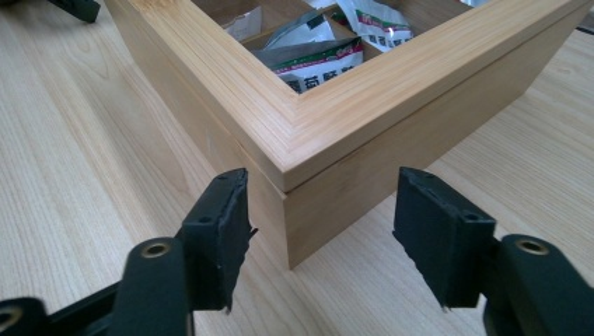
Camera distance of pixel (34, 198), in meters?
0.184m
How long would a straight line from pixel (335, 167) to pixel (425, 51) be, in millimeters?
66mm
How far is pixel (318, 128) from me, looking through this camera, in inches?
4.0in
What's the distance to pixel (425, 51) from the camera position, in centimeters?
12.7cm
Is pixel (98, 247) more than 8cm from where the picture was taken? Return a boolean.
true
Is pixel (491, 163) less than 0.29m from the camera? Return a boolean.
true
